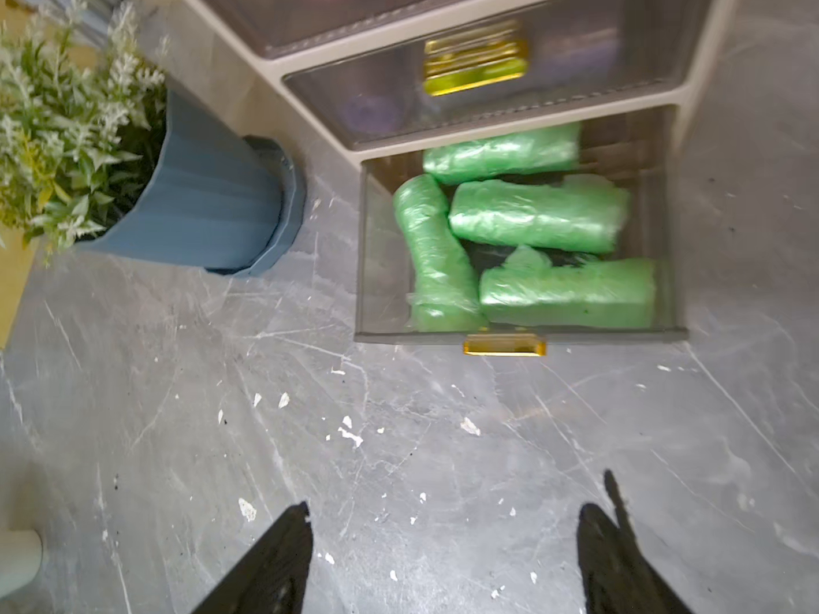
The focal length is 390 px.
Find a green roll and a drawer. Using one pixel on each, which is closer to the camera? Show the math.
Green roll: at (447, 290), depth ≈ 24.8 cm
Drawer: at (601, 45), depth ≈ 16.7 cm
Compare the depths: 16.7 < 24.8
Answer: drawer
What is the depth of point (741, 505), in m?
0.22
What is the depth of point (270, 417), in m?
0.34
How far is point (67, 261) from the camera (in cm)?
48.7
